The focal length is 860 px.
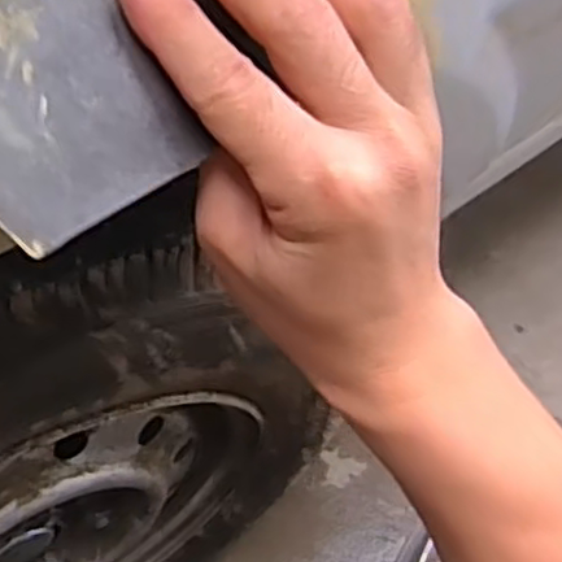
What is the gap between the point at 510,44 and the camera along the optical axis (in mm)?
460

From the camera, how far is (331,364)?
274 mm

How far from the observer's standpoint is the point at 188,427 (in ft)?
2.026

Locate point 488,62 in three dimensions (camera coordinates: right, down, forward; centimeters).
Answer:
(10.4, -10.7, 45.6)

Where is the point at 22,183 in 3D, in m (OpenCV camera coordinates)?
(-0.066, -0.024, 0.226)

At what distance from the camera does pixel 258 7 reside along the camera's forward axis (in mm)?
242

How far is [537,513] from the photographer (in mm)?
285

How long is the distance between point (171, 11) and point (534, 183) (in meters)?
1.075

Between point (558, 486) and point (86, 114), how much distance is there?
0.635 feet

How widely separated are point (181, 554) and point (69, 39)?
62.3 cm

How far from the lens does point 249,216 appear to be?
0.260 m

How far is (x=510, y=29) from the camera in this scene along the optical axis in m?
0.450

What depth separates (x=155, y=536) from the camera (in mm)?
746

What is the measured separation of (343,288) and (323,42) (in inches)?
2.63

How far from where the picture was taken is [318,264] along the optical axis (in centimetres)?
25.0

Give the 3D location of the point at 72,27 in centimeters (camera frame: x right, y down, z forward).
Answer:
(-5.5, -6.5, 23.8)
